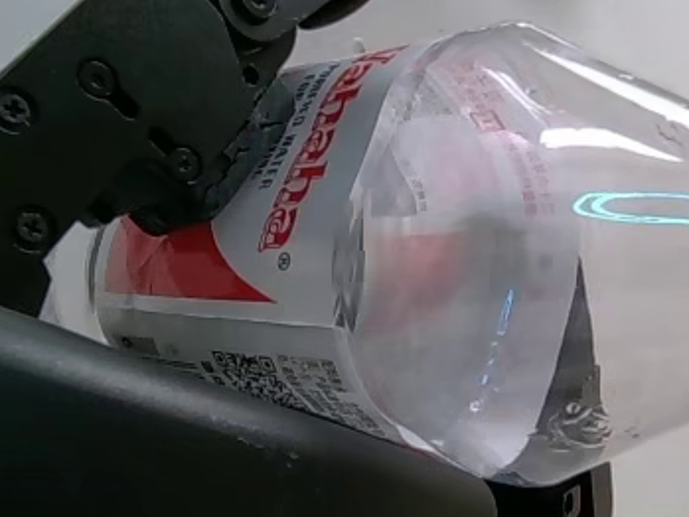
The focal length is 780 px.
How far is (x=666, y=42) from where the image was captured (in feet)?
1.312

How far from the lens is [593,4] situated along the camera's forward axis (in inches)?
14.02

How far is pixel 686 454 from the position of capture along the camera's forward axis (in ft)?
1.250

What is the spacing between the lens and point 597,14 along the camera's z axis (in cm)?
35.8
